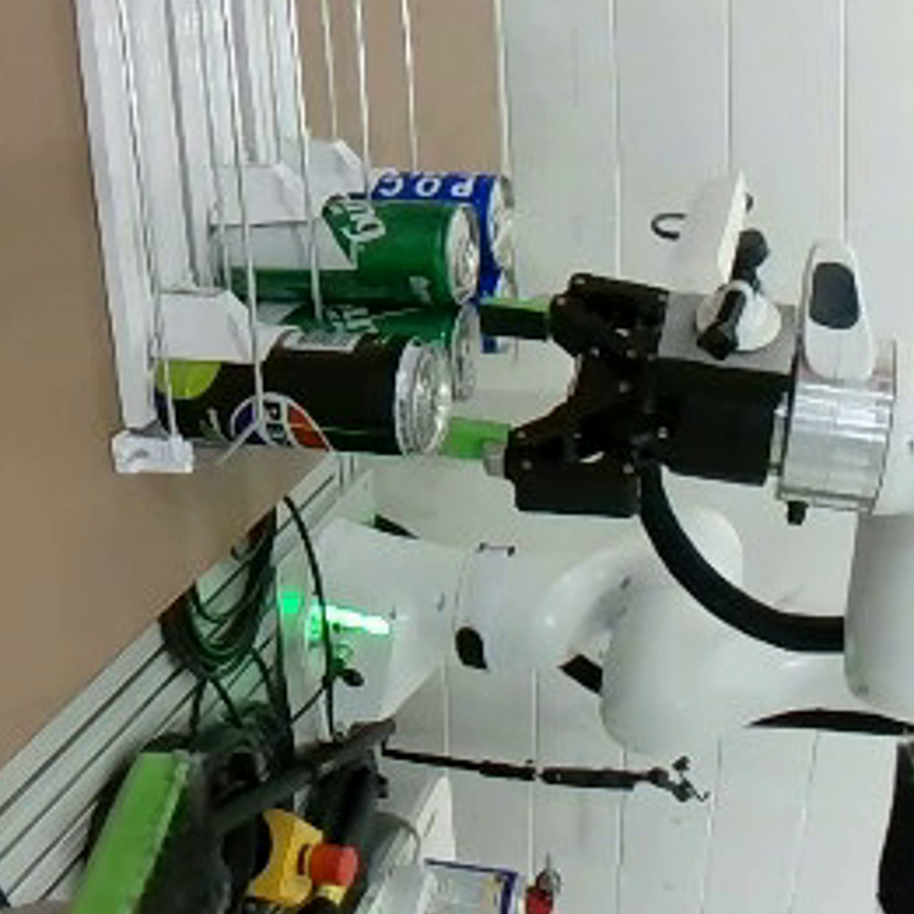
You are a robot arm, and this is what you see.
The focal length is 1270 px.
Prompt: Test: the green-and-black can at 386,253 width greater than 4 in? True or false?
Response: False.

Prompt: Depth-wise, which is further back, the black can at 362,393 or the blue can at 474,187?
Response: The blue can.

Prompt: Figure out the length of the black can at 362,393. Round it.
Response: 5 in.

Prompt: How wide do my fingers need to spread to hold the black can at 362,393? Round it.
Response: 2 in.

Prompt: Can you estimate how long the green-and-black can at 386,253 is? Round it.
Response: 5 in.

Prompt: What's the length of the vector from the blue can at 474,187 to the black can at 362,393? Round it.
Response: 7 in.

